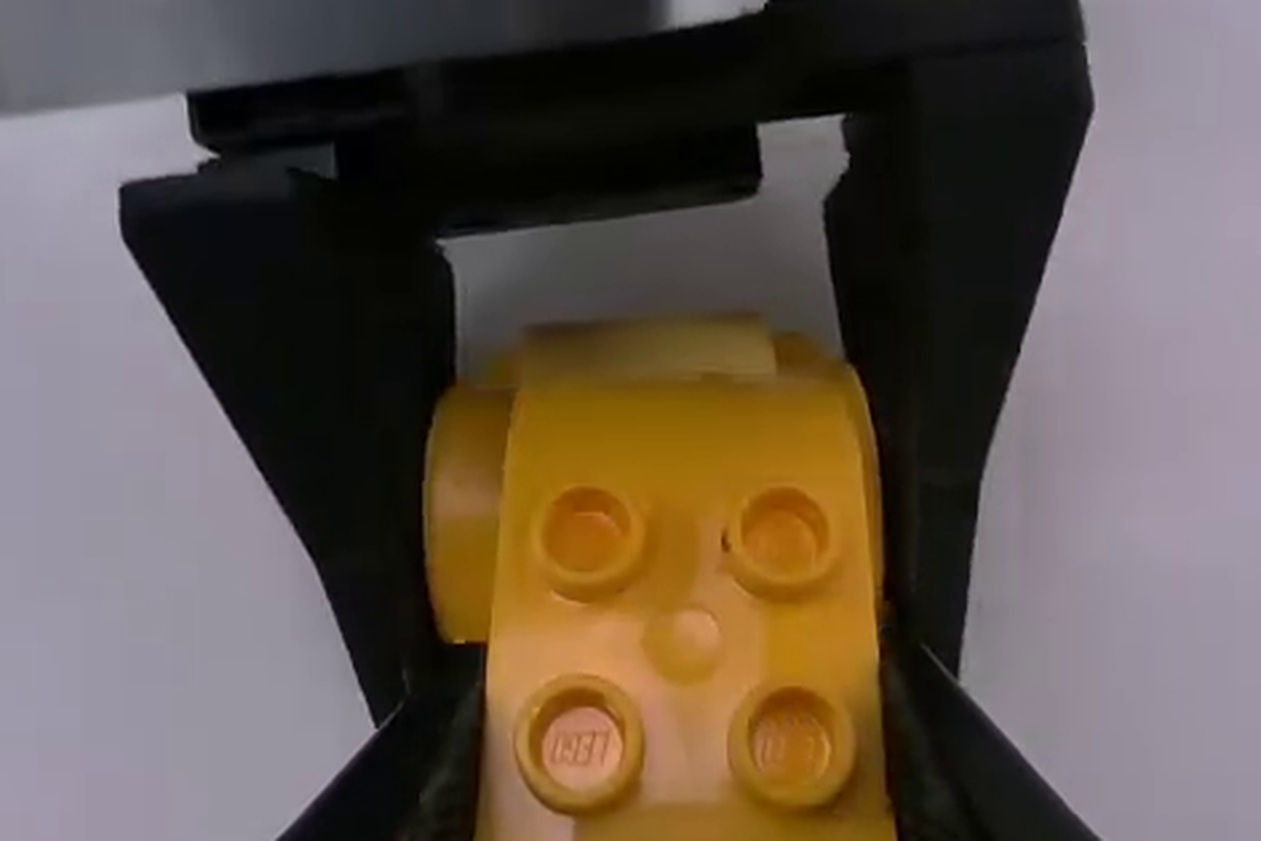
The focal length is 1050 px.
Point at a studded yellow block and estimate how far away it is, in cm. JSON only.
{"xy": [682, 740], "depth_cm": 8.3}
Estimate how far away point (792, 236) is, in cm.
18.8
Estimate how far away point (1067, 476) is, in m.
0.16
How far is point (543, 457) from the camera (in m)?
0.10
